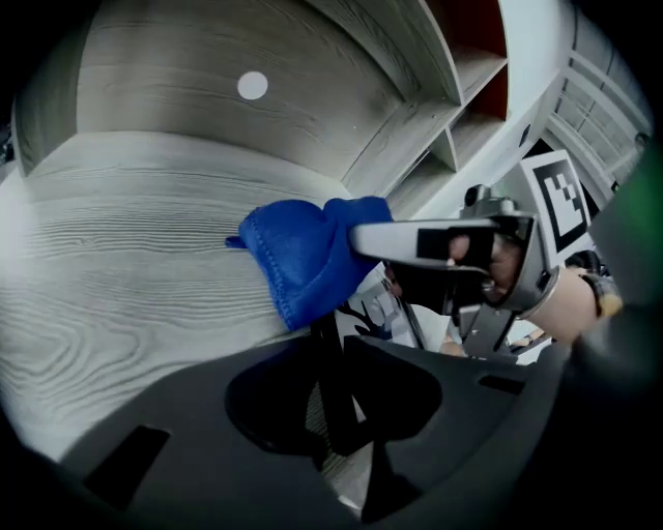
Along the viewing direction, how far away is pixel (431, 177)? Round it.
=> 45 cm
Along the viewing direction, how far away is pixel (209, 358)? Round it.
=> 7 cm
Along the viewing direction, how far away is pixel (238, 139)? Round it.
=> 22 cm
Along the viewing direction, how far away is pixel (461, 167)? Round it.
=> 37 cm
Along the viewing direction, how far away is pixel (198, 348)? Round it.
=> 7 cm
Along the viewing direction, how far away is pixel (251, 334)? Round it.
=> 9 cm
